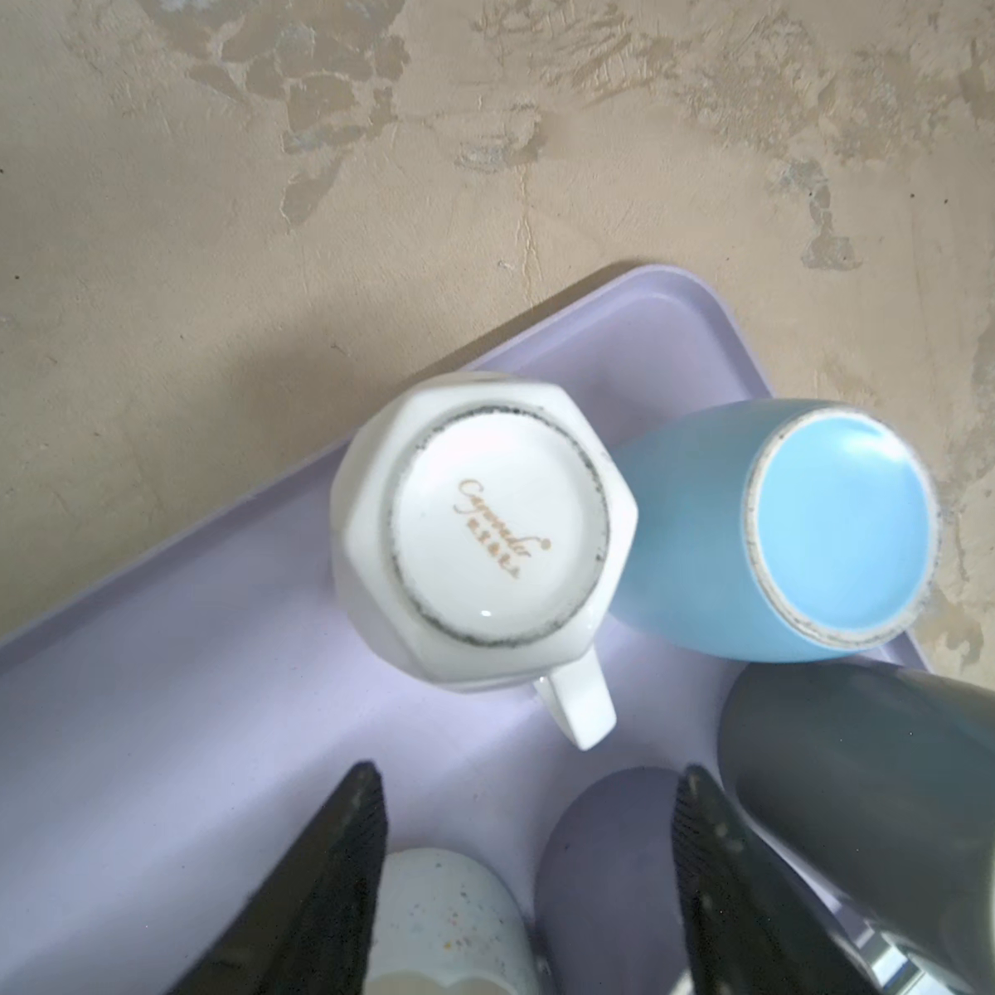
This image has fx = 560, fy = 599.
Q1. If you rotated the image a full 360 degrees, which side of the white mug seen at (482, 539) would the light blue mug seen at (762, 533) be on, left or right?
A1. Right

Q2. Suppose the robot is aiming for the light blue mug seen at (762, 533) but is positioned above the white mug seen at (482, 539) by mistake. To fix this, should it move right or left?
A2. Right

